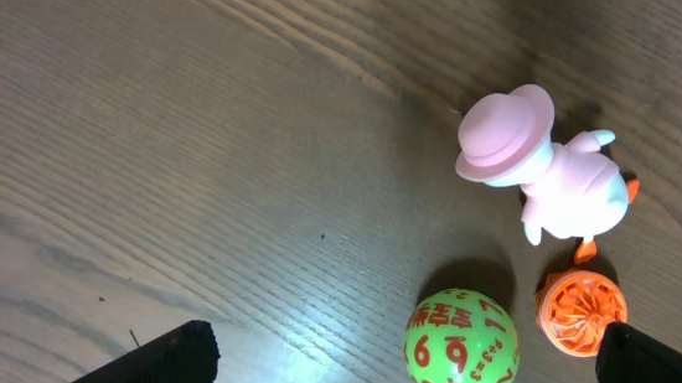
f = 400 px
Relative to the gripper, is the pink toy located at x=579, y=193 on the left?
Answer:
No
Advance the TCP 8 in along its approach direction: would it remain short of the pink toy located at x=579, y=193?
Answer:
No
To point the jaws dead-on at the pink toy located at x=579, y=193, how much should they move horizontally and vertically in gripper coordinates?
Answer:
Right: 4.0 in, then down: 0.9 in
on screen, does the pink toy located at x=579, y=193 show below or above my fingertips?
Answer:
Above
